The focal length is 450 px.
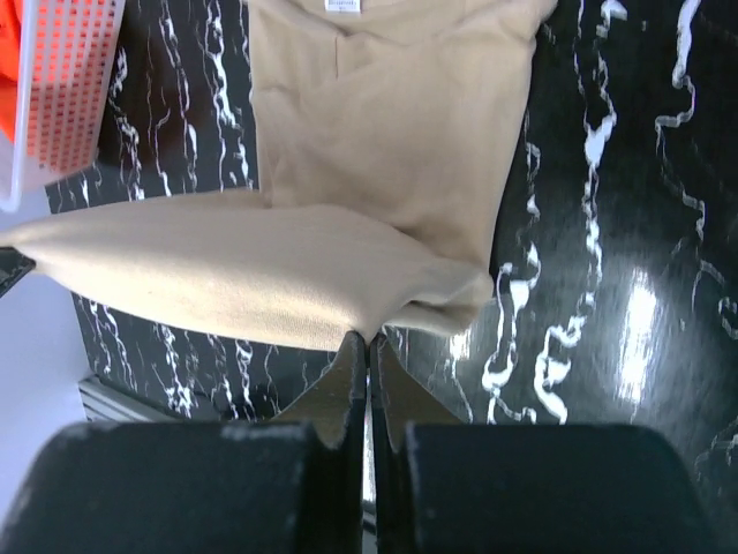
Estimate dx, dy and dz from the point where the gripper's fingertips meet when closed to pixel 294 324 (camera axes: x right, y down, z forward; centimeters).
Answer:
(-2.9, -0.3, 2.8)

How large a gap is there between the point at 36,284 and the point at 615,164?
2.610ft

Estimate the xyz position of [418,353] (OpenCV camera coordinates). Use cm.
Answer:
(3.7, 6.0, 38.1)

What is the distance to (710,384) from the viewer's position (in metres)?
0.27

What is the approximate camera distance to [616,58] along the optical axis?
0.25 m

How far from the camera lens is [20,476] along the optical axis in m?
0.73

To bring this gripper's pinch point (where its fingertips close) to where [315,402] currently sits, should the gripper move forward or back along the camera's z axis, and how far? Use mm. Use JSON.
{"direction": "back", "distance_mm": 62}

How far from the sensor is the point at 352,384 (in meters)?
0.10

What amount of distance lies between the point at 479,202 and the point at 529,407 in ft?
0.52

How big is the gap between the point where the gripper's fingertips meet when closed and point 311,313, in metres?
0.03

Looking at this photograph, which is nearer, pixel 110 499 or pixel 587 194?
pixel 110 499

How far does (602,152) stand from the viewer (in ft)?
0.88

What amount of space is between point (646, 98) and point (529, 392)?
20.8 cm

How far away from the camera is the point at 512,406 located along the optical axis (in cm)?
34.8

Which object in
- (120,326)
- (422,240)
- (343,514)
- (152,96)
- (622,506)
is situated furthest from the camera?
(120,326)

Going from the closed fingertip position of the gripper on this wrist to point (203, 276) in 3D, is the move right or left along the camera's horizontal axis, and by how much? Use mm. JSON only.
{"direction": "left", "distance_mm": 72}

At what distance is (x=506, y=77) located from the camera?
0.27 meters

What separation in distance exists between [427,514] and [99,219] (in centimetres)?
26.4

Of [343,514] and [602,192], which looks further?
[602,192]

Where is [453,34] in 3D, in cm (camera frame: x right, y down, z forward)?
(5.0, -15.4, 27.8)

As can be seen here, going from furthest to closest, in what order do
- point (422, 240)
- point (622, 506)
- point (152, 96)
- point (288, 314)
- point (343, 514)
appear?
point (152, 96), point (422, 240), point (288, 314), point (343, 514), point (622, 506)

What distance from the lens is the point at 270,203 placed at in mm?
395

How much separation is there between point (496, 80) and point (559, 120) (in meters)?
0.05

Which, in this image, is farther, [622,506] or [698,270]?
[698,270]

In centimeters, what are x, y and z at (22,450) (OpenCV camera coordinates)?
(-57.3, 27.5, 72.8)

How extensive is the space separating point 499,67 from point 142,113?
0.39m

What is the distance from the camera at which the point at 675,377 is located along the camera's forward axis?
0.28 m
